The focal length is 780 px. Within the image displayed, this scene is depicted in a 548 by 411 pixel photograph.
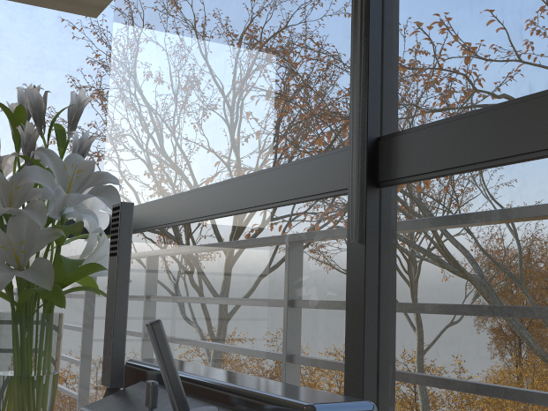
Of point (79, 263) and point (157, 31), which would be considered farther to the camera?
point (157, 31)

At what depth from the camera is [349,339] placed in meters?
1.41

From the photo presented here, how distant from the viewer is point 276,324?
132 inches

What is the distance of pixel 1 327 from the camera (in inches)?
68.0

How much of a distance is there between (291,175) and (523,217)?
290cm

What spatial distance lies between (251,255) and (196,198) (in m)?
1.48

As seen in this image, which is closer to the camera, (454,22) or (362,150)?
(362,150)

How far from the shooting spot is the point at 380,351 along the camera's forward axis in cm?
427

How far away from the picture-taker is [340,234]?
16.3 ft

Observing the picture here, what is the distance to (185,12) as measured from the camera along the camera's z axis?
4.42 meters

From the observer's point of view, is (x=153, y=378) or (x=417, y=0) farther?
(x=417, y=0)

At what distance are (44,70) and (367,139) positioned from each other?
481 cm

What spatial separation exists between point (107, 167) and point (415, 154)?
404cm

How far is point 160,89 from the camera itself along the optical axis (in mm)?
4537

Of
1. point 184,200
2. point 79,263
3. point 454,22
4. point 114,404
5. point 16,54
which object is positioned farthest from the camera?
point 16,54

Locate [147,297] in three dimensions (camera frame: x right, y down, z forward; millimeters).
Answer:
(-1006, 736, 6344)

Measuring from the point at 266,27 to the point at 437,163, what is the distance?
262cm

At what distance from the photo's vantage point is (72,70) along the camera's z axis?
18.7 feet

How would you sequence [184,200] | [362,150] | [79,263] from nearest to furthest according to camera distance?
[362,150] → [79,263] → [184,200]

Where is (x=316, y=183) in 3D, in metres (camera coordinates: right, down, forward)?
(0.09, -0.04, 1.60)

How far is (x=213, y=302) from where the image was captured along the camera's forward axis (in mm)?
5707

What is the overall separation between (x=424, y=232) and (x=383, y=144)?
11.2m

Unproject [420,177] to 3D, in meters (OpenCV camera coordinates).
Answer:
(0.25, -0.05, 1.30)
